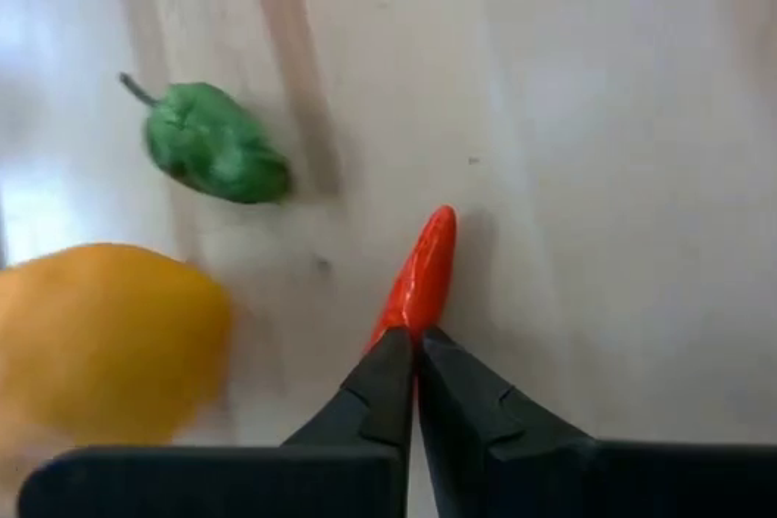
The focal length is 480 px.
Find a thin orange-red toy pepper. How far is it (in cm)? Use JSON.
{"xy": [415, 303], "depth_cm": 10.5}
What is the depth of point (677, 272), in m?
0.100
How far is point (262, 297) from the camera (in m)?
0.125
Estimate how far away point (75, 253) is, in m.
0.097
